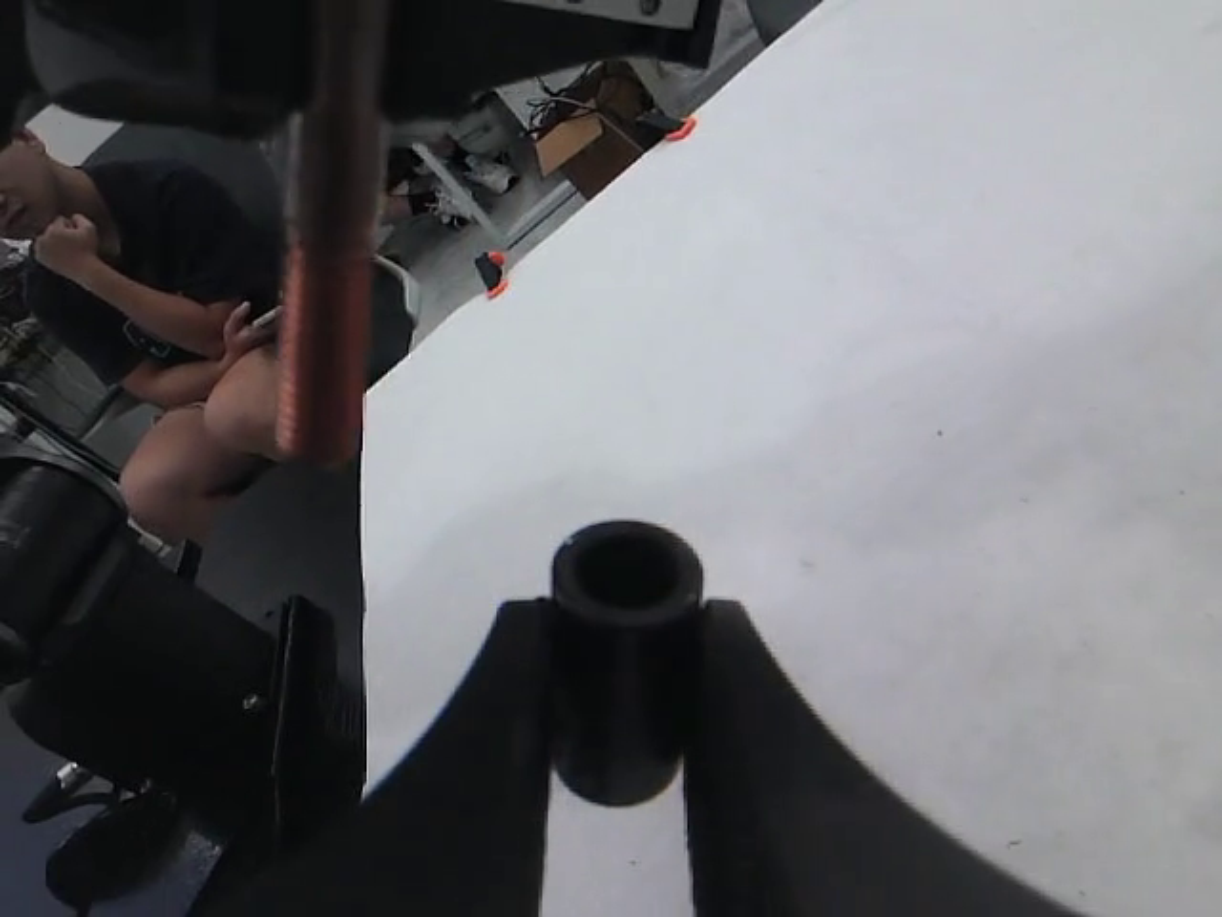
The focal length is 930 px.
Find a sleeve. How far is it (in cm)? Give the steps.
Pixel: (226, 256)
Edges: (219, 184), (219, 300)
Apparent span = 300 - 184 = 116 px
Real span: about 20.6 cm
Depth = focal length * real span / apparent span = 930 * 20.6 / 116 = 165.2 cm
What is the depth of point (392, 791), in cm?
7.5
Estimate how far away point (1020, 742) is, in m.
0.237
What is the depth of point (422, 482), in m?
0.545
